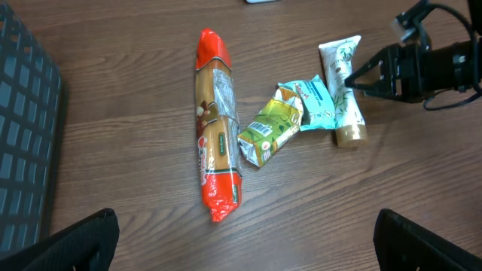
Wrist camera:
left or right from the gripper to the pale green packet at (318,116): right
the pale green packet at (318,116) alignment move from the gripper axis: right by 12.0 centimetres and down by 6.8 centimetres
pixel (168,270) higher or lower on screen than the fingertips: lower
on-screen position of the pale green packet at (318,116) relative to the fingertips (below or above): above
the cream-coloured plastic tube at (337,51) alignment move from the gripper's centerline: right by 16.9 centimetres and up by 1.7 centimetres
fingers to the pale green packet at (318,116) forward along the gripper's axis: 28.5 centimetres
